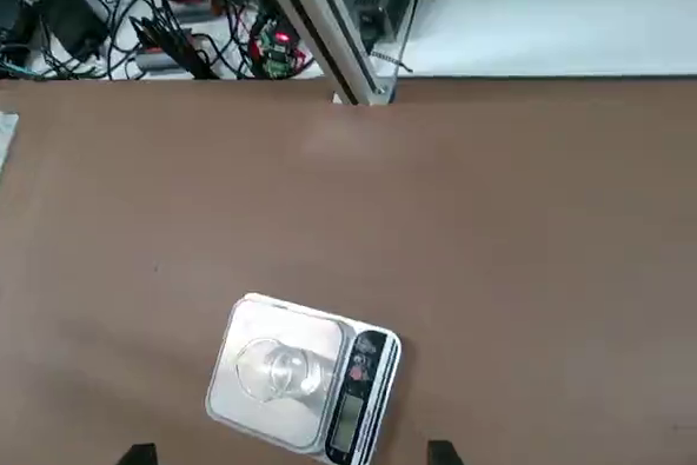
The straight-line distance between the gripper tips and the balance located at <300, 385> is 325 mm.
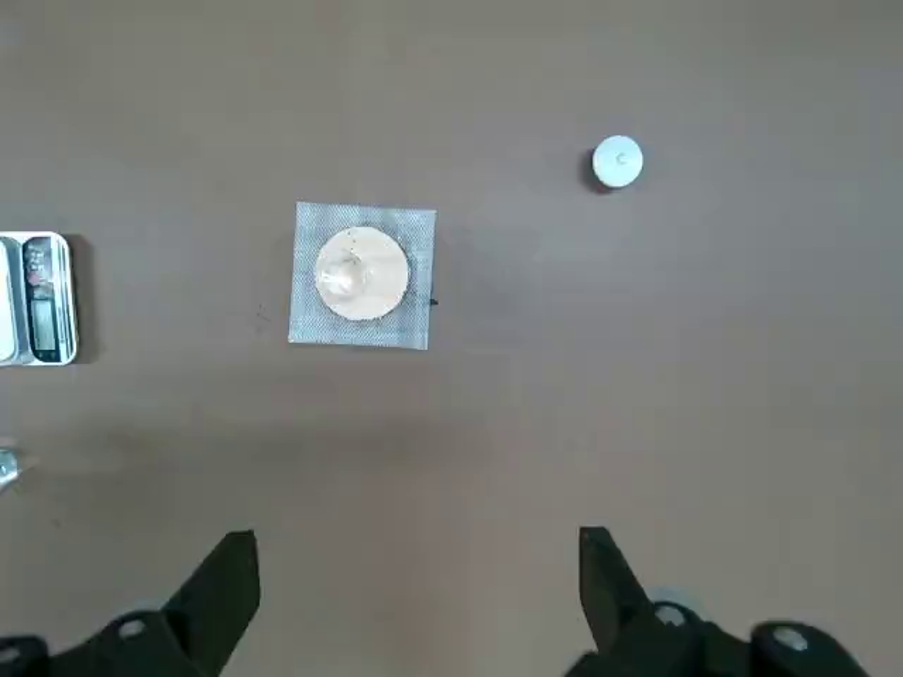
The straight-line distance between the gripper tips and the stand located at <360, 275> is 357 mm.
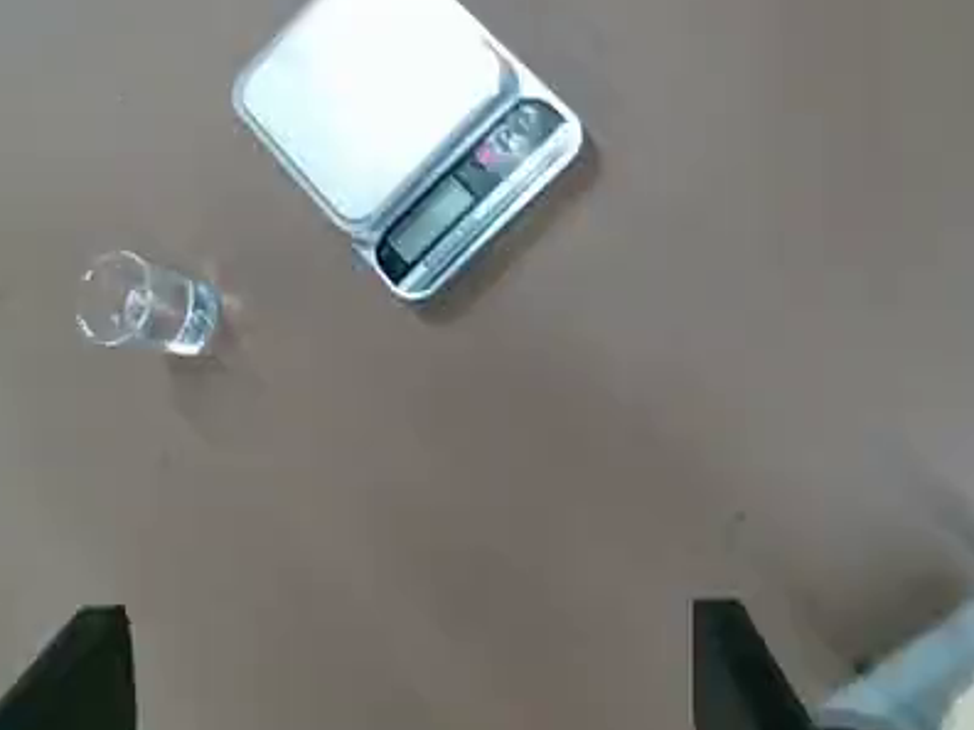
The straight-line distance between the gripper tips and the balance located at <394, 116> is 447 mm.
